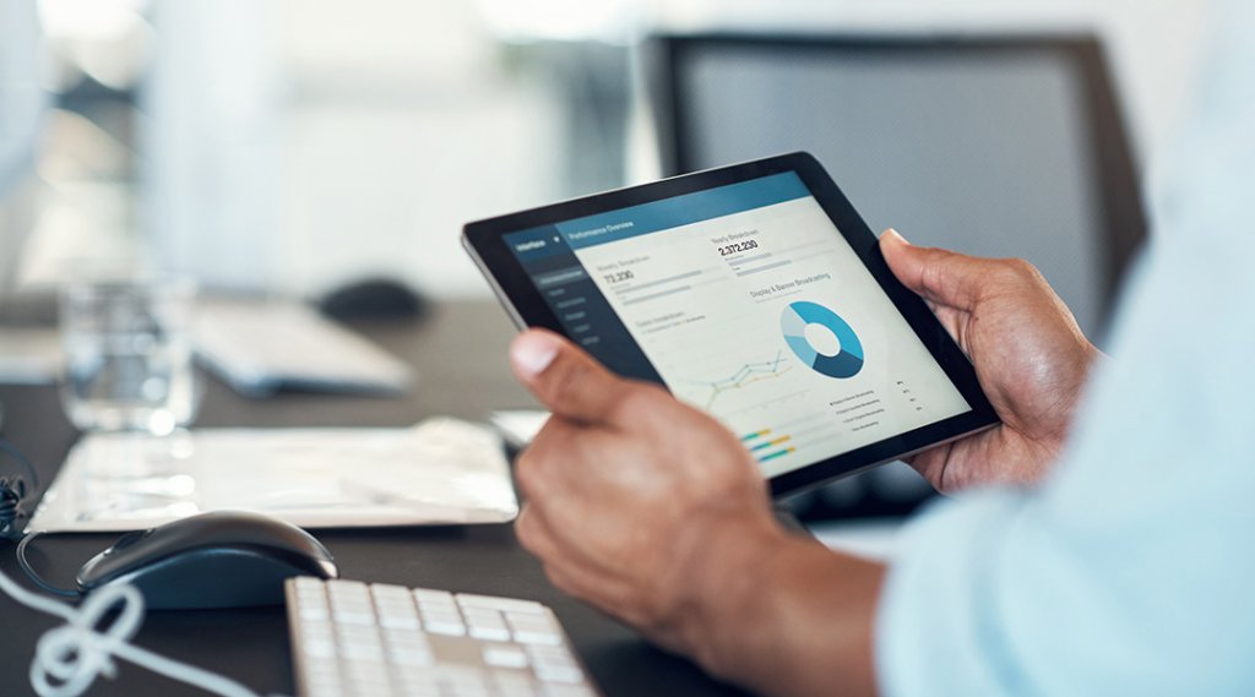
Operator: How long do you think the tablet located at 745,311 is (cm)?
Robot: 25.7 cm
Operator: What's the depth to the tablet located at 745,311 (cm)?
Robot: 93.4 cm
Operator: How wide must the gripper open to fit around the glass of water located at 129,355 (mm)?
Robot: 78 mm
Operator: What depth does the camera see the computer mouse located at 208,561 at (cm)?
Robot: 86.6 cm
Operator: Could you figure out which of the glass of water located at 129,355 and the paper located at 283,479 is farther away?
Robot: the glass of water
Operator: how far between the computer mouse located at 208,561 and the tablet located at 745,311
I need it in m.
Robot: 0.264 m
